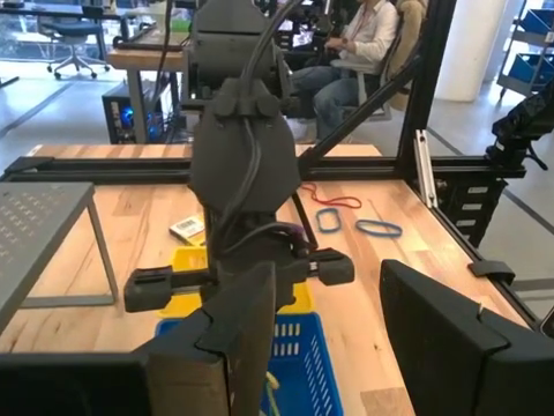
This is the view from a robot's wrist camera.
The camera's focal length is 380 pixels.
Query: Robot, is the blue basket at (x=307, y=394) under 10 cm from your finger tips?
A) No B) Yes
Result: A
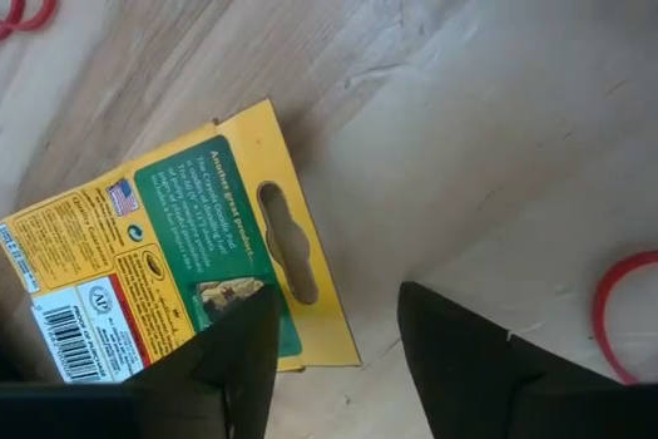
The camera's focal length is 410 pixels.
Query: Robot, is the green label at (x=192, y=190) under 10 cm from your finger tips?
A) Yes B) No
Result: A
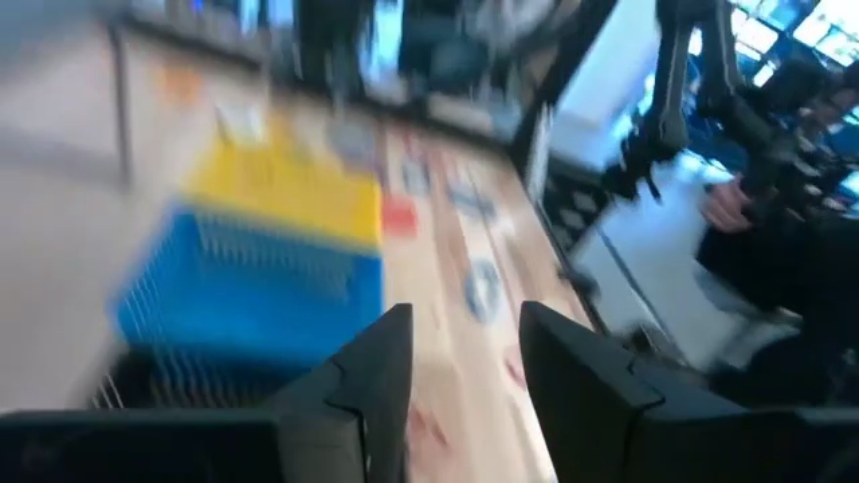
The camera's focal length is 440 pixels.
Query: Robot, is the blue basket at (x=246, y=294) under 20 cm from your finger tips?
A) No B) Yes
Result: A
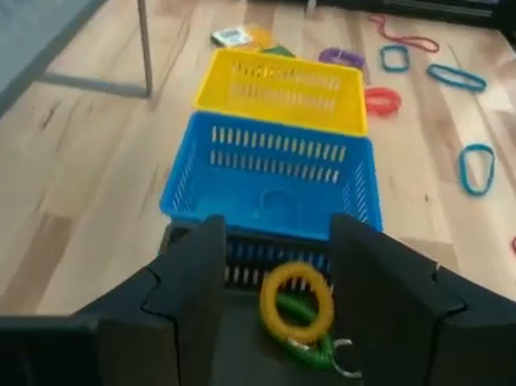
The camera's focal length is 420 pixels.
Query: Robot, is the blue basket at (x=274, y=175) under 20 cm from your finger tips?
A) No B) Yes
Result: A
